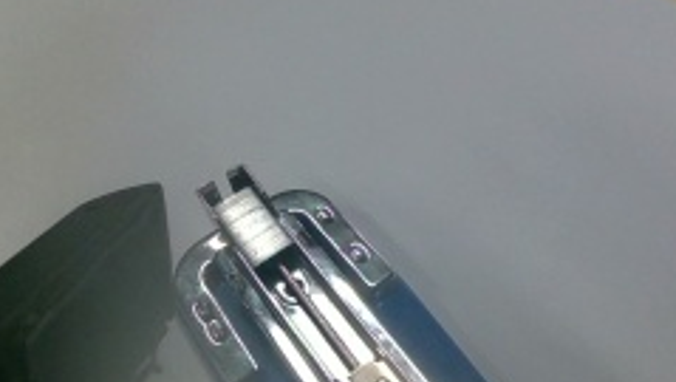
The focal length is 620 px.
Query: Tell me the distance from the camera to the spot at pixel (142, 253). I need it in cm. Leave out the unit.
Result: 8.5
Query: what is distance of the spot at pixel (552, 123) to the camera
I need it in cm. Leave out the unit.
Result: 21.7
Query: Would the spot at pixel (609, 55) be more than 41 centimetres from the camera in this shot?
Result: No.
